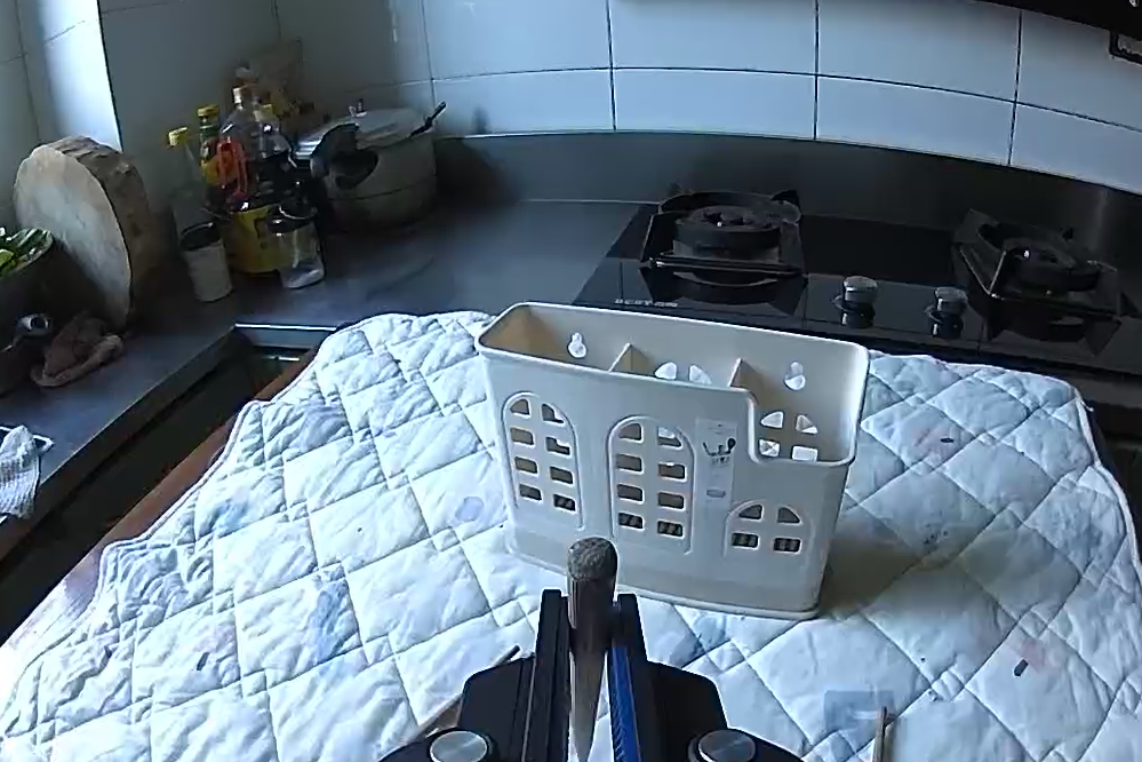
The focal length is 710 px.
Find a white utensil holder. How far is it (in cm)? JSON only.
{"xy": [697, 446], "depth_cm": 33.1}
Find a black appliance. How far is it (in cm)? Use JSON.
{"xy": [983, 291], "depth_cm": 78.0}
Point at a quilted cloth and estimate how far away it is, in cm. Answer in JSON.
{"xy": [324, 590], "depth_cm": 41.5}
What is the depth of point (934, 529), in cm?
42.0
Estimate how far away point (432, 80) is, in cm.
112.1
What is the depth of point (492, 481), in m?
0.49
